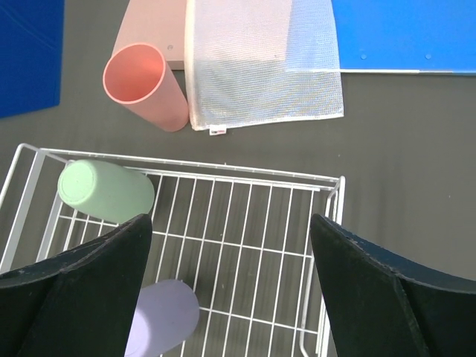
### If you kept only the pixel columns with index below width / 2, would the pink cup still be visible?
yes

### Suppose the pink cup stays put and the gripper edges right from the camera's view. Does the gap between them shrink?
no

